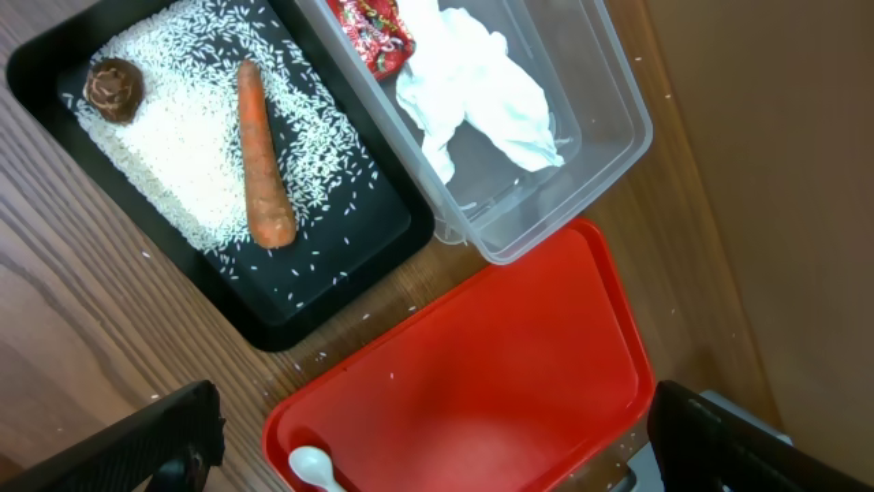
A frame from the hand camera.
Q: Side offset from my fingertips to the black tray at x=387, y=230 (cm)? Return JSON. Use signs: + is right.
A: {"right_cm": -4.8}
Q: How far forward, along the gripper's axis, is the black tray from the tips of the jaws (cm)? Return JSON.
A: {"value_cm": 30.9}
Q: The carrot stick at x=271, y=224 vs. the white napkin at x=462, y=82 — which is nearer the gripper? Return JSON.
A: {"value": "carrot stick"}
